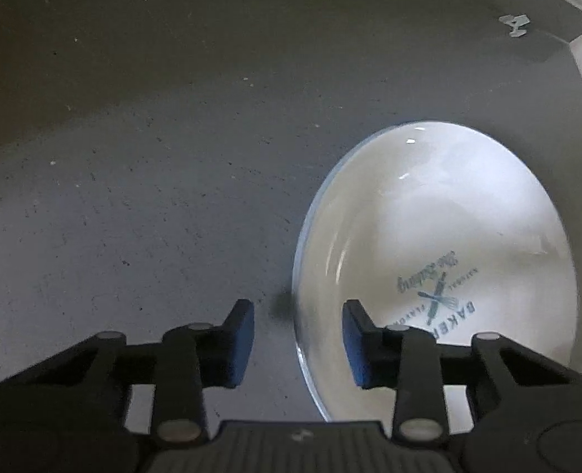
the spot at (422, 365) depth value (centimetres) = 8
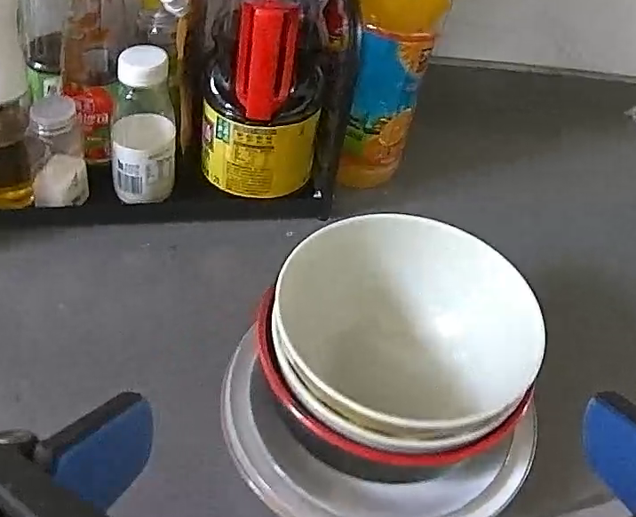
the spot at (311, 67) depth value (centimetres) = 51
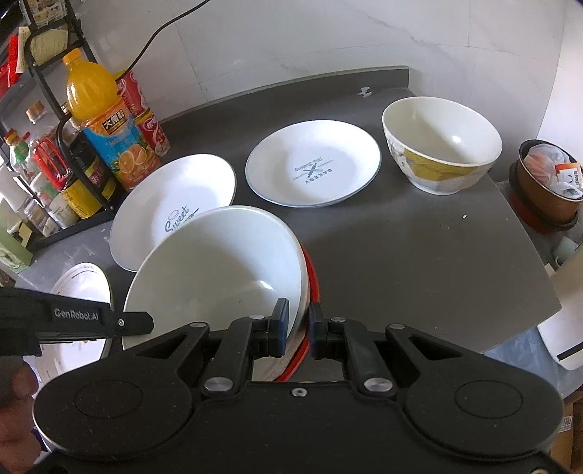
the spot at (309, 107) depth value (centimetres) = 47
